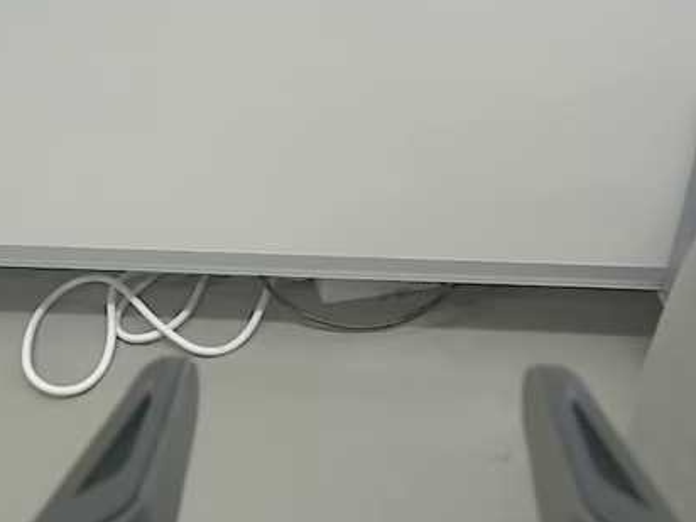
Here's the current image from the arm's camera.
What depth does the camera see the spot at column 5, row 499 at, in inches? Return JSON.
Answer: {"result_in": 21.6}
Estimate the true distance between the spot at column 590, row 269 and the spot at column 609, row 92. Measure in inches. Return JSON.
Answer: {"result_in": 5.6}
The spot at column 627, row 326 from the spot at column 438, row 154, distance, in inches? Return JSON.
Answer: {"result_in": 9.4}
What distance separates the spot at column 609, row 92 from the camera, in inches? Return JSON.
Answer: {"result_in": 22.0}
